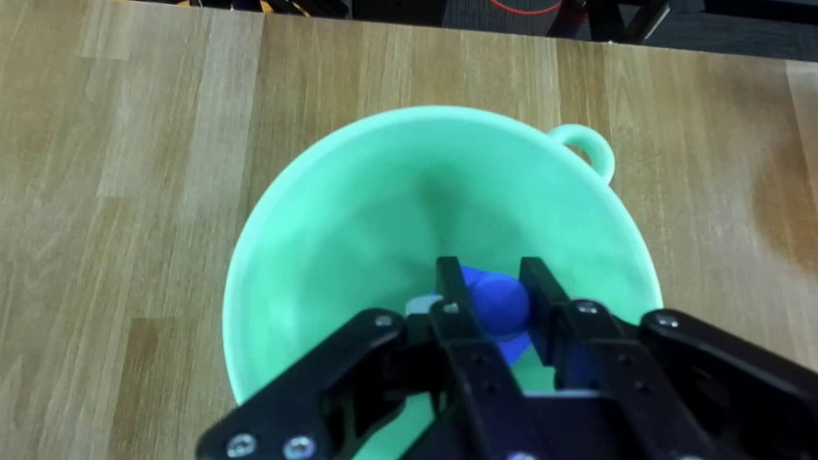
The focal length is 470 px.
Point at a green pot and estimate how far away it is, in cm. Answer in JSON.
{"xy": [430, 183], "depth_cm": 22.4}
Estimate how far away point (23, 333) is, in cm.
20.1
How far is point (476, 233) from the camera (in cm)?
23.0
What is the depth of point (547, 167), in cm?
18.6
